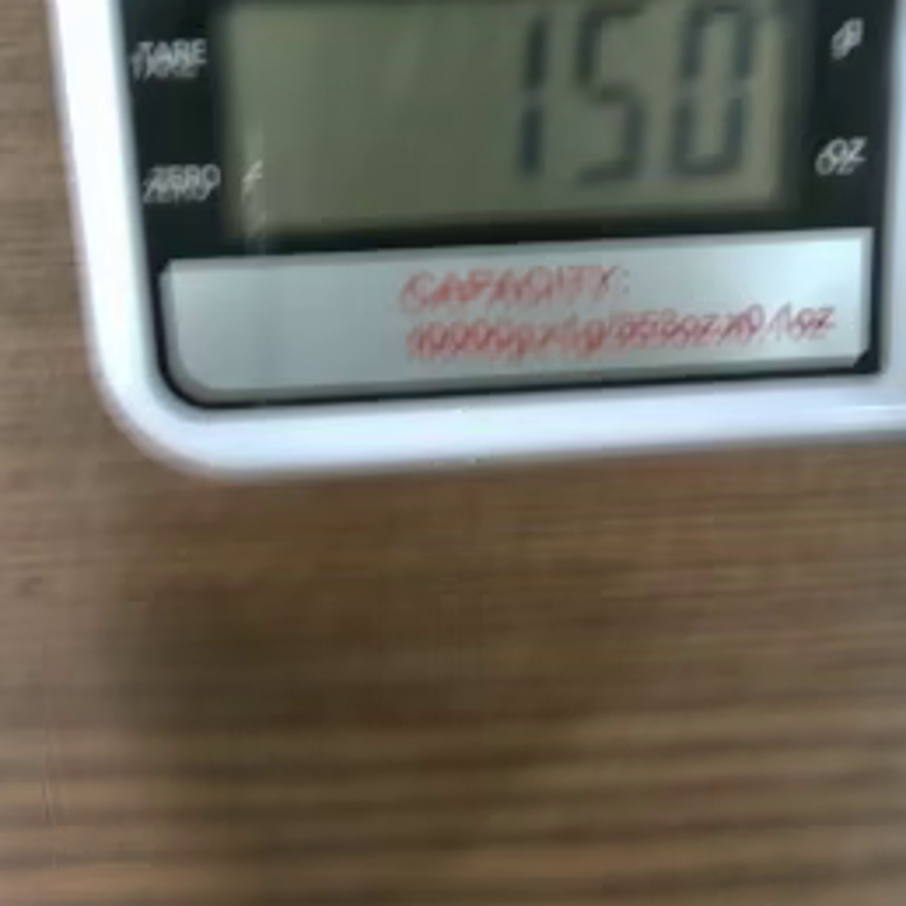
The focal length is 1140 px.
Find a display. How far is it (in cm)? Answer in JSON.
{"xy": [501, 106], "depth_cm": 10.0}
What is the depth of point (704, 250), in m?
0.104
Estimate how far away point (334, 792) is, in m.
0.127
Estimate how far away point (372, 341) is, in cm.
10.3
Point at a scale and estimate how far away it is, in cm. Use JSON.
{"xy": [750, 75], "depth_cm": 10.1}
